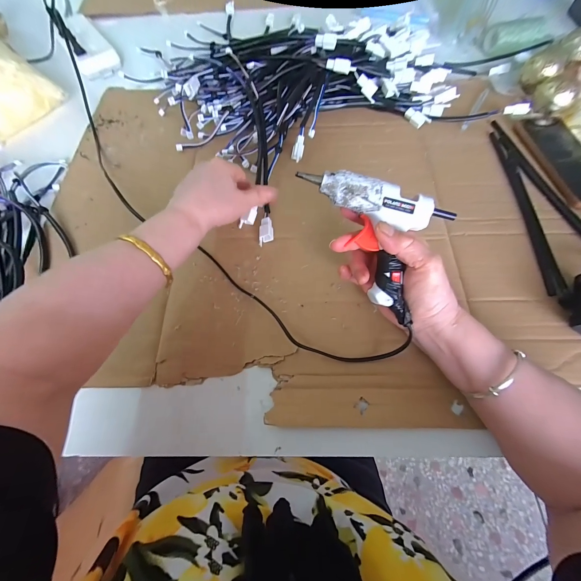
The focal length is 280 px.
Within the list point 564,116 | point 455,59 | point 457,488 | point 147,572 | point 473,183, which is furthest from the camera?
point 457,488

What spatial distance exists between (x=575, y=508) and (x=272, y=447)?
0.242 m

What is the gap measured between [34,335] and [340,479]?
1.189 ft

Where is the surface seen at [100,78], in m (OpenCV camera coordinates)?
(-0.364, -0.405, 0.539)

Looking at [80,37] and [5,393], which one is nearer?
[5,393]

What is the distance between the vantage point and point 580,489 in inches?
8.28

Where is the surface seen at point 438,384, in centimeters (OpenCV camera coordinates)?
(14.8, 9.4, 28.3)

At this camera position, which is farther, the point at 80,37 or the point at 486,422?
the point at 80,37

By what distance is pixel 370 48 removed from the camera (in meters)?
0.449

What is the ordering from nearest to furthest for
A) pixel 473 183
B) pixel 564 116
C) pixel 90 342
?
pixel 90 342, pixel 473 183, pixel 564 116

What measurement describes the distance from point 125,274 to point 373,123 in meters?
0.435

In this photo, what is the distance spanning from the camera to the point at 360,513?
23.1 cm

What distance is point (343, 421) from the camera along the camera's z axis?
0.278 m

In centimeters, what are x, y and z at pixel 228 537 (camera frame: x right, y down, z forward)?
(-4.1, 16.3, 18.6)

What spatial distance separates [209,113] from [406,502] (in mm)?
1141

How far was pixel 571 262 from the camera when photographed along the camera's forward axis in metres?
0.326

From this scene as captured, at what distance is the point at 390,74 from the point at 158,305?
490 mm

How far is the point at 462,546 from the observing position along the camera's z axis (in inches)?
32.59

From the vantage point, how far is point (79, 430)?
22.1 centimetres

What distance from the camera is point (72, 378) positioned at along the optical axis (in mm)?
202

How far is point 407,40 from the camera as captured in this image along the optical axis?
18.63 inches

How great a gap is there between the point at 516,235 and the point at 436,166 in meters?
0.145

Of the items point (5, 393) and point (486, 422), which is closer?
point (5, 393)
